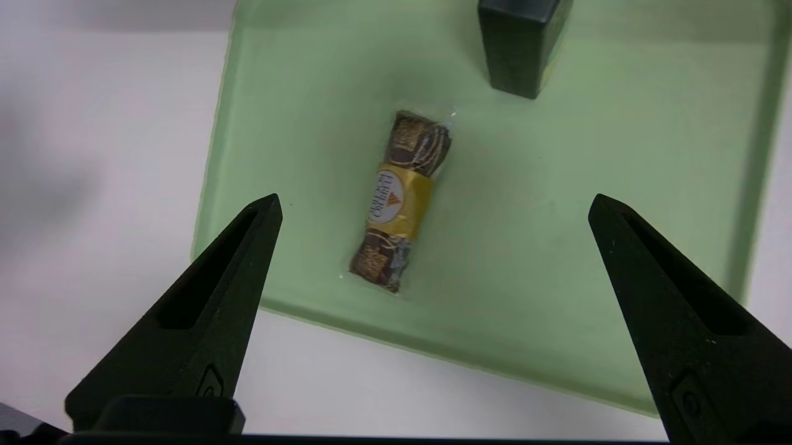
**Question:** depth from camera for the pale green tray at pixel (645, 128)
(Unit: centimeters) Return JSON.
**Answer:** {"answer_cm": 25.1}

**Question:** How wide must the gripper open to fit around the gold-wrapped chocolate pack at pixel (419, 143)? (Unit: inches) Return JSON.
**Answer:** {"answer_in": 1.4}

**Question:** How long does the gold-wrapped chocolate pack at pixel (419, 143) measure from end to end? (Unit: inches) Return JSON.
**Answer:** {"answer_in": 4.5}

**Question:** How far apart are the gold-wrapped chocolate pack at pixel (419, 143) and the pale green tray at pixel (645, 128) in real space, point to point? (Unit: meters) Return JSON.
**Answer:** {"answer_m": 0.142}

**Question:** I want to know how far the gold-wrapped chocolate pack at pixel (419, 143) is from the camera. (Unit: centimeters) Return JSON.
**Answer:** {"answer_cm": 26.1}

